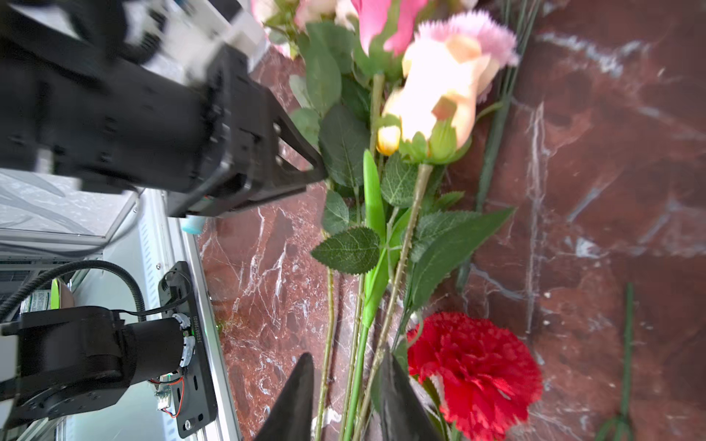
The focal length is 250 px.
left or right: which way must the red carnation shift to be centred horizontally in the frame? Left.
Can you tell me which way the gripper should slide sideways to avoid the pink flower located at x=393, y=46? Left.
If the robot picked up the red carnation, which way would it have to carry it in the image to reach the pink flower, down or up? Up.
